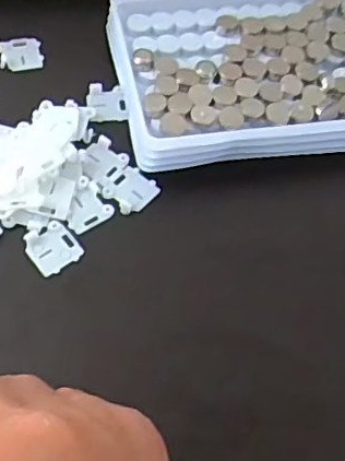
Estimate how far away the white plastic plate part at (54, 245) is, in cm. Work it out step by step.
Edges: (31, 230), (59, 272)
True size ~ 2.2 cm
Size in pixels = sqrt((59 - 31)**2 + (272 - 230)**2) = 50 px
Focal length ~ 630 px
Distance from the camera = focal length * true size / size in pixels = 630 * 2.2 / 50 = 27.7 cm
